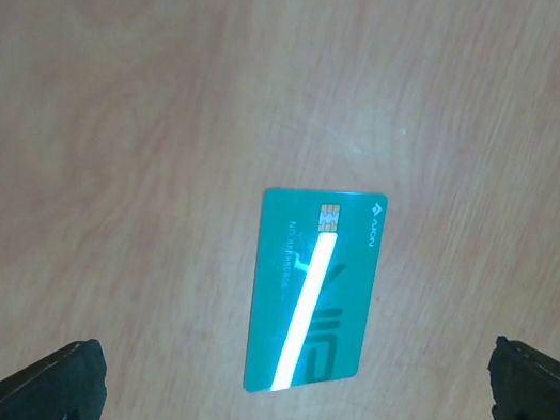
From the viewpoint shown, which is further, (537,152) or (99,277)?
(537,152)

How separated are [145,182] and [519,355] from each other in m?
0.116

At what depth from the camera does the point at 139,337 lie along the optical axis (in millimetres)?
152

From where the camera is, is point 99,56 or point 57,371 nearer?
point 57,371

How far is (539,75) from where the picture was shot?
192 mm

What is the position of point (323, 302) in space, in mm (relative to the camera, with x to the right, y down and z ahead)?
(18, 39, 177)

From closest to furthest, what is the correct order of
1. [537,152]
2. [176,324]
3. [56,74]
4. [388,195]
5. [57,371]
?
[57,371] < [56,74] < [176,324] < [388,195] < [537,152]

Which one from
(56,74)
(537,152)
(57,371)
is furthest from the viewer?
(537,152)

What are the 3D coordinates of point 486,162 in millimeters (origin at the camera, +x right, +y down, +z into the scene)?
(97, -22, 193)

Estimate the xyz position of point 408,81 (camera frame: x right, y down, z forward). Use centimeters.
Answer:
(5.2, -5.1, 16.7)

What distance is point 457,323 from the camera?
0.696 ft

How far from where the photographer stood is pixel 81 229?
0.448 ft

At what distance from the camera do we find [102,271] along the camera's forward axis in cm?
14.2

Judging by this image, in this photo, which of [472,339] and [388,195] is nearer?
[388,195]

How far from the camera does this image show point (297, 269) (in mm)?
169

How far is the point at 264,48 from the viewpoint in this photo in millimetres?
144

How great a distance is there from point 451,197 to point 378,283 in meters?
0.052

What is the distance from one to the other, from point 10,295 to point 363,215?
0.423ft

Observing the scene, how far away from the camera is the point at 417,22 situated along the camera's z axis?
0.163 meters

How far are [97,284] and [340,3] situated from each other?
12.9 cm

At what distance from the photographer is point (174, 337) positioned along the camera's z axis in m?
0.157

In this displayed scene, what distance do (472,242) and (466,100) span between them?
68mm

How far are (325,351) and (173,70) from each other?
0.424 feet
